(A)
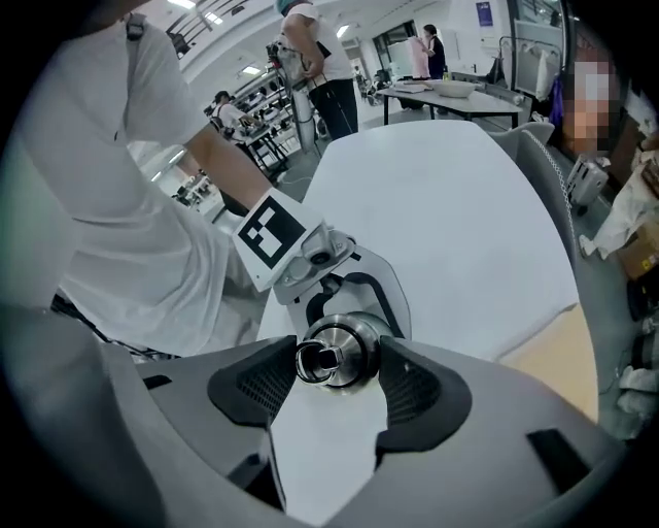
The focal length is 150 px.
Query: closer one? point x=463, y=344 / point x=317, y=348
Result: point x=317, y=348
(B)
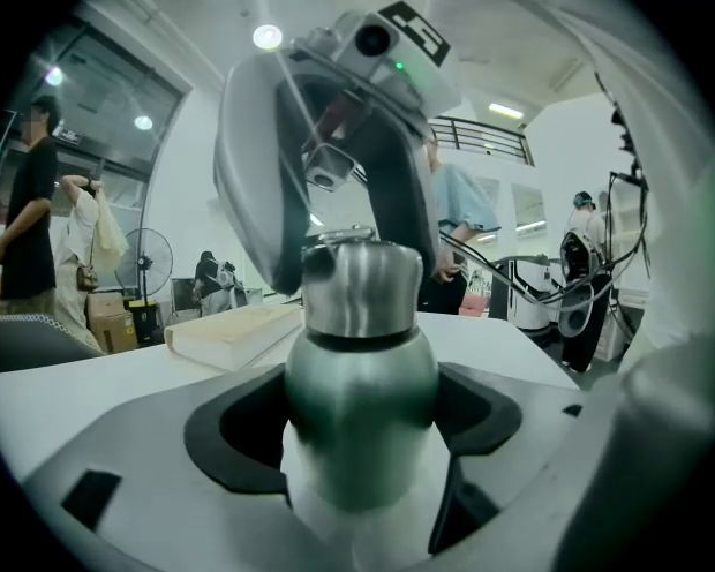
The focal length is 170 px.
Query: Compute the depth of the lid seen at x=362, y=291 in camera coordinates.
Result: 6.4 cm
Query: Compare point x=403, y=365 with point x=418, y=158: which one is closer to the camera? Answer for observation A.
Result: point x=403, y=365
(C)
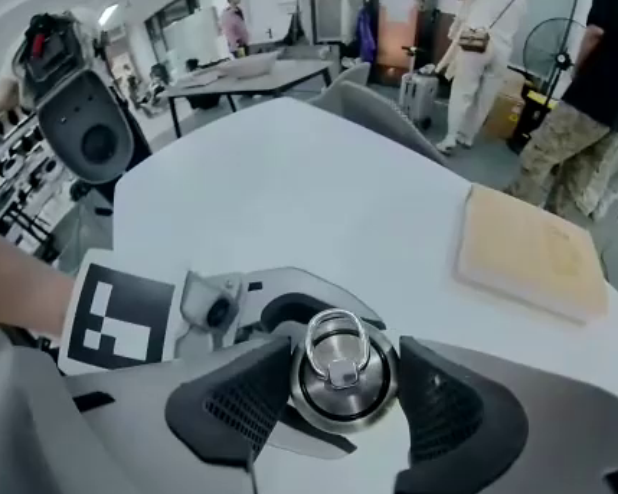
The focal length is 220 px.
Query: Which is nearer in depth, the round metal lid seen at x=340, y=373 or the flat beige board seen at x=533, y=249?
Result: the round metal lid
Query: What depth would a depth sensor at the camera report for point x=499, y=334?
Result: 17.3 cm
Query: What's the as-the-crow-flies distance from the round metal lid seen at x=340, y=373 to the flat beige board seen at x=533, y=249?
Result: 26.5 cm
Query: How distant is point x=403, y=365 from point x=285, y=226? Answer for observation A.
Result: 13.1 cm
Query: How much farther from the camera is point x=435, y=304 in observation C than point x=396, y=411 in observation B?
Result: 14.6 cm
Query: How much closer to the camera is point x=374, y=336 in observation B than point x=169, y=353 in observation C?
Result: 3.2 cm
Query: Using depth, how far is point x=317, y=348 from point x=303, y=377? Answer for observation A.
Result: 2.1 cm
